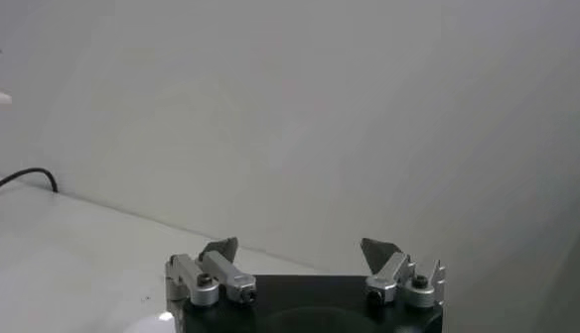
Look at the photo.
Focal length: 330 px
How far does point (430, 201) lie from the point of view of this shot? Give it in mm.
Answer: 512
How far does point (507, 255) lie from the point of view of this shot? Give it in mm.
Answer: 519
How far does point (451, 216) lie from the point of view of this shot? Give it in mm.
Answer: 514
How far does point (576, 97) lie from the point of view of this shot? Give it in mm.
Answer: 462
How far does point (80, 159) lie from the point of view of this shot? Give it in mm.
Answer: 545
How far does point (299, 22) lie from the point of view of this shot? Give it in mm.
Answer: 478
